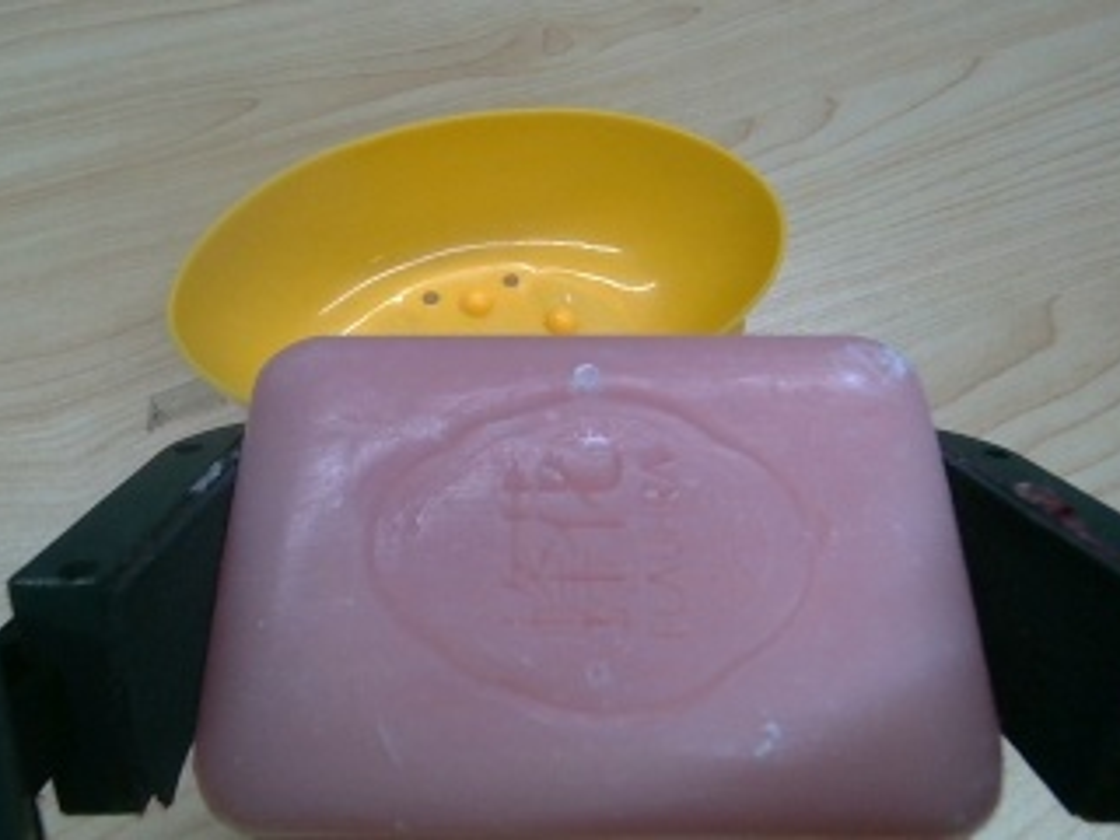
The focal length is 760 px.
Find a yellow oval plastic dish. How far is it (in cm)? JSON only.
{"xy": [498, 222], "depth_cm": 18.5}
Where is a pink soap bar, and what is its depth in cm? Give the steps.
Pixel: (596, 621)
Edges: (222, 586), (964, 586)
Span in the image = 964 − 222 = 742 px
Actual span ≈ 7.4 cm
Depth = focal length × actual span ÷ span in the image = 760 × 7.4 ÷ 742 = 7.6 cm
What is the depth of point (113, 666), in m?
0.063
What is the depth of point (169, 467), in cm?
8.2
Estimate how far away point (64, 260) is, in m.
0.213
